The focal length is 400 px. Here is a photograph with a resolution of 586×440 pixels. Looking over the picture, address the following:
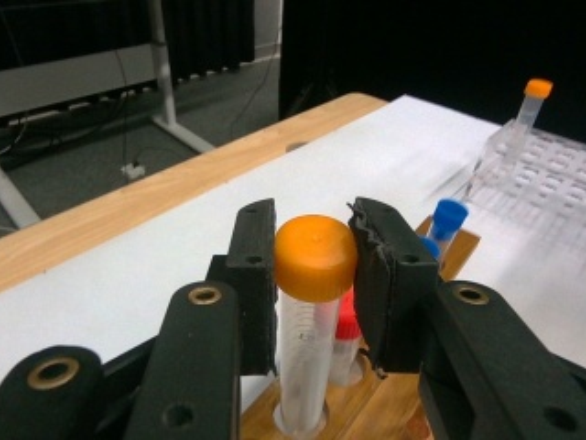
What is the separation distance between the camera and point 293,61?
1536 mm

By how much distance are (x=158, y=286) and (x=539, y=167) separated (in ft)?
1.17

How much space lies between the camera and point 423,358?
0.08m

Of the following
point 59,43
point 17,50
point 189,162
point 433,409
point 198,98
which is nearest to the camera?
point 433,409

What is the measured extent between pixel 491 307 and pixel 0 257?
41.6cm

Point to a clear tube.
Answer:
(308,338)

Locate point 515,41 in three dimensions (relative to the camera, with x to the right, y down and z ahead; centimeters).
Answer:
(53.4, -43.0, 97.4)

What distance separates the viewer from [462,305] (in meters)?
0.07

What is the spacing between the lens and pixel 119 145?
173.2 cm

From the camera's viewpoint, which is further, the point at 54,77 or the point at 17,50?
the point at 17,50

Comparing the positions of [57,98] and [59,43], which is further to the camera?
[59,43]

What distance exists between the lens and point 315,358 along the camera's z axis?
104 millimetres

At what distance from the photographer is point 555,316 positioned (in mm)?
321

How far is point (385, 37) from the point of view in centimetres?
128.9

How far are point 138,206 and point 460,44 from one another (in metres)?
1.01

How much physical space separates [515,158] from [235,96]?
2.06 m

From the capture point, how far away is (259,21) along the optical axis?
2.60 m

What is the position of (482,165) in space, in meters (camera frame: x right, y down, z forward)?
(0.190, -0.054, 0.408)
